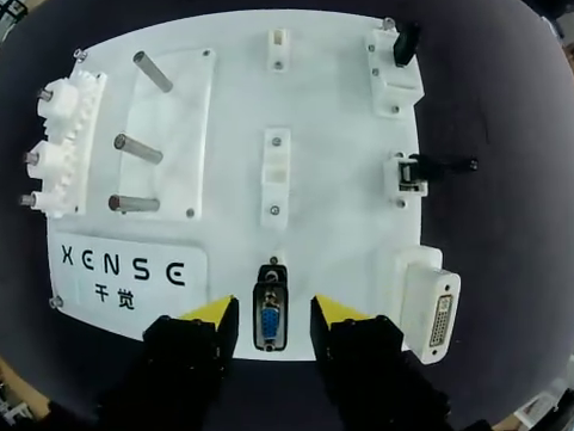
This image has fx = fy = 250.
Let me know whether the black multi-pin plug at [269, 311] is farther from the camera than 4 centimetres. Yes
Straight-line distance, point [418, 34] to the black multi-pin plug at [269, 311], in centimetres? Roughly 16.0 centimetres in a straight line.
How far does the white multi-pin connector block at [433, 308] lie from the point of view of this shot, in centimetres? It's about 9.2 centimetres away.
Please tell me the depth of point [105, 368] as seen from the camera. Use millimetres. Depth: 155 millimetres.
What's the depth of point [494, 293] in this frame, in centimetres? Around 15.9 centimetres.
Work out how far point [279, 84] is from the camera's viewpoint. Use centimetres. That's 14.8 centimetres.
